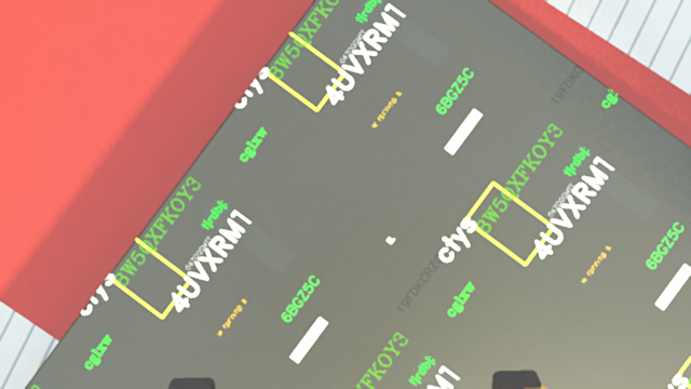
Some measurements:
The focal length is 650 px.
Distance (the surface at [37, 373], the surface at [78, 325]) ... 21 mm
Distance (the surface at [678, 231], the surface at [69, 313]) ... 218 mm
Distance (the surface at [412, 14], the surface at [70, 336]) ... 156 mm
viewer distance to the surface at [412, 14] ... 215 mm
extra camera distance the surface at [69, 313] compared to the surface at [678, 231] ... 32 mm
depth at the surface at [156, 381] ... 213 mm
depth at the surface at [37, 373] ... 214 mm
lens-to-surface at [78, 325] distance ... 214 mm
